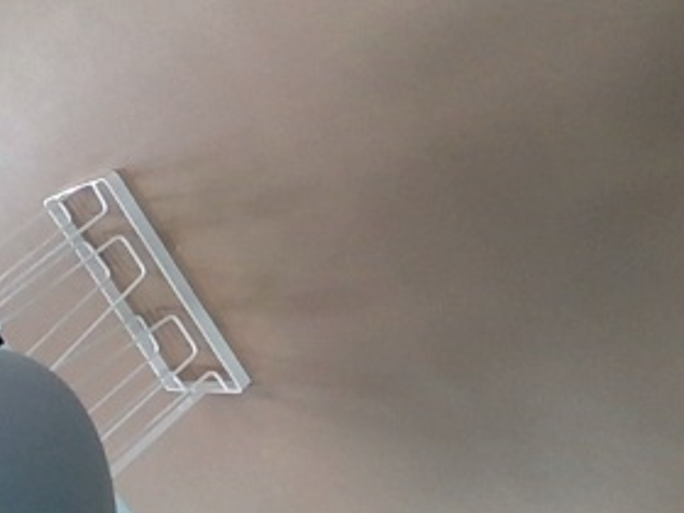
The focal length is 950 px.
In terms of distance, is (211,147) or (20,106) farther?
(20,106)

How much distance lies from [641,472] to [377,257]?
0.207m

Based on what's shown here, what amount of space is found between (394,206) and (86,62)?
280 mm

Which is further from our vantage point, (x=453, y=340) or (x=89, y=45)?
(x=89, y=45)

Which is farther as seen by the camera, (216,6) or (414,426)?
(414,426)

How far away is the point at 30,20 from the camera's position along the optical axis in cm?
72.4

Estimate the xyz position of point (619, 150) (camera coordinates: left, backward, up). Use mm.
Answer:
(-130, -479, 51)

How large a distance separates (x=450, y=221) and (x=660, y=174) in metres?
0.136

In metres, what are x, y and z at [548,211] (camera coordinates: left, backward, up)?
(-0.107, -0.529, 0.024)

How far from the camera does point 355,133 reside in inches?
22.94

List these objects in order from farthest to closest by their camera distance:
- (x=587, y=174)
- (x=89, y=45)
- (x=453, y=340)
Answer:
1. (x=89, y=45)
2. (x=453, y=340)
3. (x=587, y=174)

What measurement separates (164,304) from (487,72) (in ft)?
1.523

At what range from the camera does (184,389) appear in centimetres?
95.4

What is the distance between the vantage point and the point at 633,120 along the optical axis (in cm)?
46.6

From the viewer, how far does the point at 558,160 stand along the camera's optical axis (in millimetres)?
505

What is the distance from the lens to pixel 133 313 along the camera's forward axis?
0.925 metres

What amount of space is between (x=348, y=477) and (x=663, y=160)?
0.477 m

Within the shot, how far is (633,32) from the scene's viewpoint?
1.437 ft

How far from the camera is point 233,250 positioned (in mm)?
747

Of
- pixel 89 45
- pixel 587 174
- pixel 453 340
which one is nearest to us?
pixel 587 174

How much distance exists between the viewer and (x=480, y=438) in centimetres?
69.2

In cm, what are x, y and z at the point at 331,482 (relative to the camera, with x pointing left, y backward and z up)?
(1.2, -88.3, -20.8)

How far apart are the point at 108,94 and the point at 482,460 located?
1.286 ft
